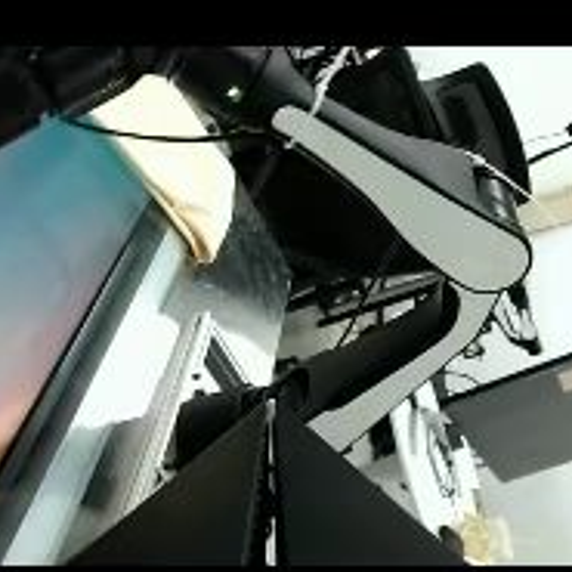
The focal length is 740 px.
I'm trying to figure out if the point at (112, 162) or the point at (307, 273) is closer to the camera. Which? Answer in a sentence. Answer: The point at (112, 162) sits closer.
How much farther from the viewer is the point at (248, 236) than the point at (115, 437)? Round it. Answer in a sentence. Answer: The point at (248, 236) is 45 cm farther back.
Compute the depth of the point at (140, 258) in camera coordinates. Round it. Answer in a sentence. Answer: I'd say 83 cm.
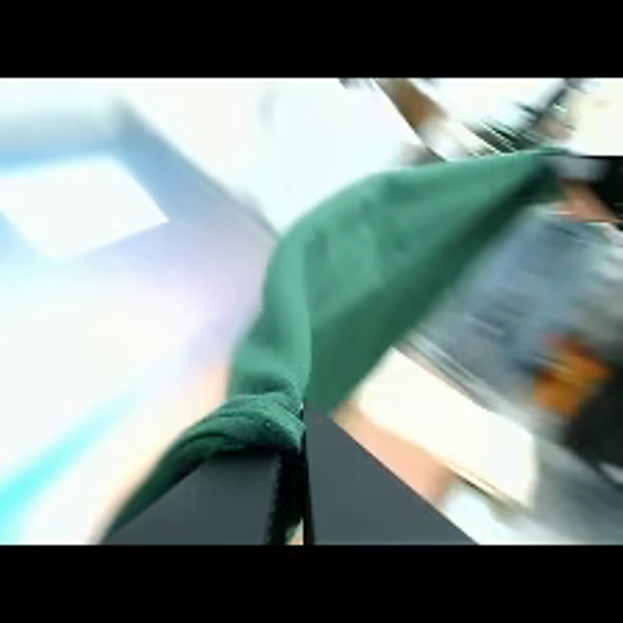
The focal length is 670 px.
I'm trying to figure out if the point at (62, 415) or the point at (510, 521) is closer to the camera. Which? Answer in a sentence. Answer: The point at (62, 415) sits closer.
How much farther from the viewer is the point at (109, 159) than the point at (132, 362)? Round it. Answer in a sentence. Answer: The point at (109, 159) is 36 cm farther back.
Compute the depth of the point at (577, 496) in camera coordinates. Round it. Answer in a sentence. Answer: I'd say 114 cm.
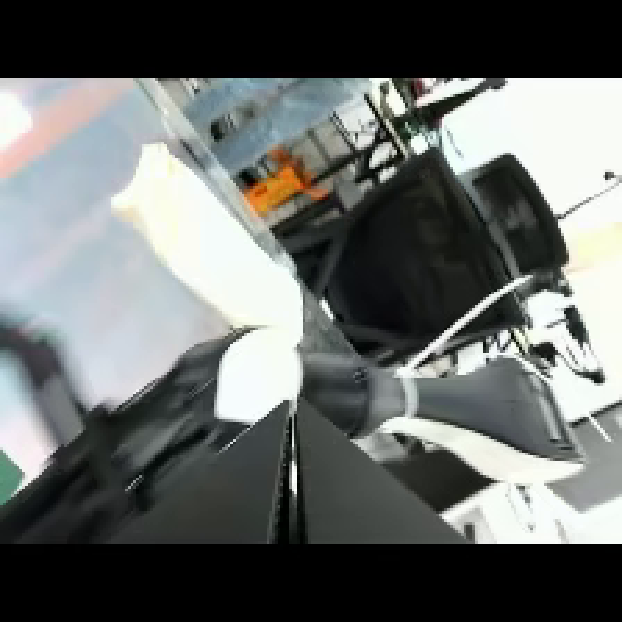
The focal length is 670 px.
I'm trying to figure out if the point at (342, 242) or the point at (56, 184) is closer to the camera. Which? Answer in a sentence. Answer: The point at (56, 184) sits closer.
How much farther from the viewer is the point at (384, 298) than the point at (26, 420)? Round it. Answer in a sentence. Answer: The point at (384, 298) is 115 cm farther back.
Compute the depth of the point at (31, 426) in camera coordinates. Round it. Answer in a sentence. Answer: I'd say 60 cm.
